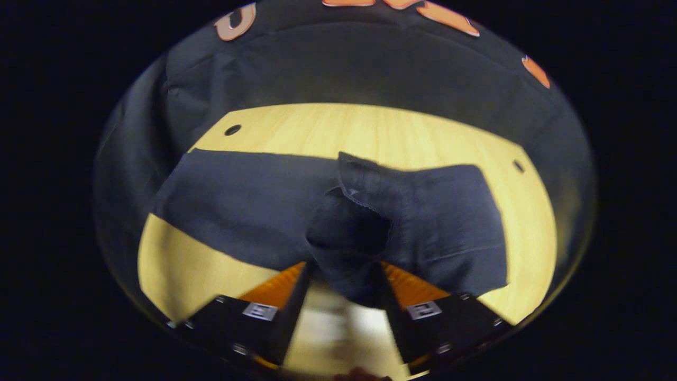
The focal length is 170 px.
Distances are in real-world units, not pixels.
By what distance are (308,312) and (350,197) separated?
0.162 metres

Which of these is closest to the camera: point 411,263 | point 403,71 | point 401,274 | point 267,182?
point 401,274

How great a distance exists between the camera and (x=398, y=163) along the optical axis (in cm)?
28.8

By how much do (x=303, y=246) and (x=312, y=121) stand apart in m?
0.344

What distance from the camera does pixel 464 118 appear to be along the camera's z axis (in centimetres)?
36.2

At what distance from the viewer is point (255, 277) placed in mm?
161

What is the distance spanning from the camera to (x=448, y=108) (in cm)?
35.3

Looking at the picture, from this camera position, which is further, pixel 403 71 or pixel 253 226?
pixel 403 71

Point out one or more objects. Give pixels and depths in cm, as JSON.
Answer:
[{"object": "tabletop", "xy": [370, 132], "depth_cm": 34.7}, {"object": "jeans", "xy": [248, 206], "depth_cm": 21.3}]

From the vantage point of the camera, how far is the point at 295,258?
6.73 inches

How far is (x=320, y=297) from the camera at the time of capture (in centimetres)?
15.0

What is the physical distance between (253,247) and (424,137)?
0.411 m

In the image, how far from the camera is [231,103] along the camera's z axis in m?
0.456

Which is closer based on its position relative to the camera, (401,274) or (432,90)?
(401,274)

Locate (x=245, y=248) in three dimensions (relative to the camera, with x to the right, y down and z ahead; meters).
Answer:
(-0.114, 0.074, 0.175)

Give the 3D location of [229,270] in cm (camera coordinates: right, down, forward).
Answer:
(-14.1, 11.1, 16.4)

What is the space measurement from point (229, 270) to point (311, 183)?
17.8cm

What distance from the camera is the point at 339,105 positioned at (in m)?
0.436
